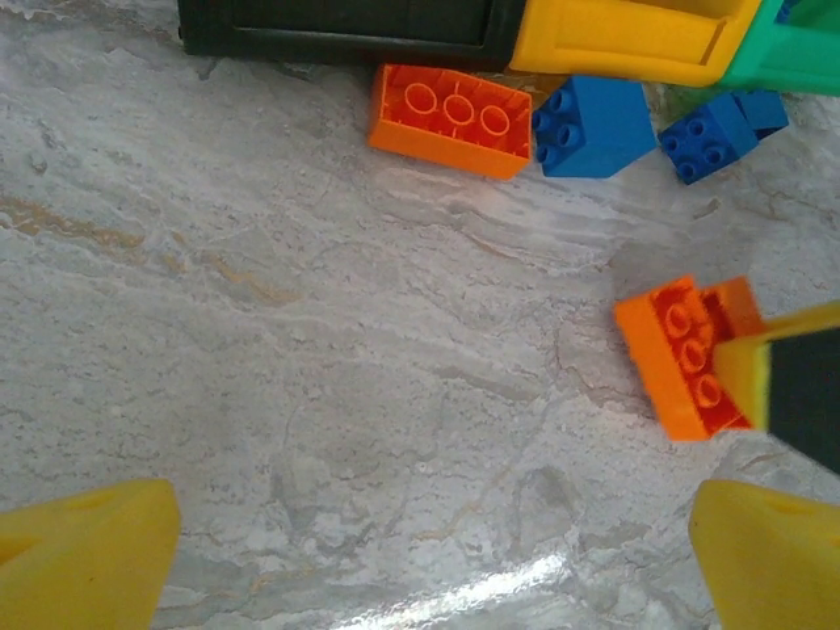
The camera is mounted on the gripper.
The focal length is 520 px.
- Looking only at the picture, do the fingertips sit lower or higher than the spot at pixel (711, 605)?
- Higher.
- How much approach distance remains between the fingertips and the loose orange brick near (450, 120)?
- Roughly 14.3 centimetres.
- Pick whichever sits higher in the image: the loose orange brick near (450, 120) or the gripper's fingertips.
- The loose orange brick near (450, 120).
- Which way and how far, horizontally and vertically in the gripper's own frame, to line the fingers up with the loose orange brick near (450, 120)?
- 0.6 centimetres to the right / 5.4 centimetres up.
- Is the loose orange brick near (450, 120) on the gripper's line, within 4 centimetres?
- no
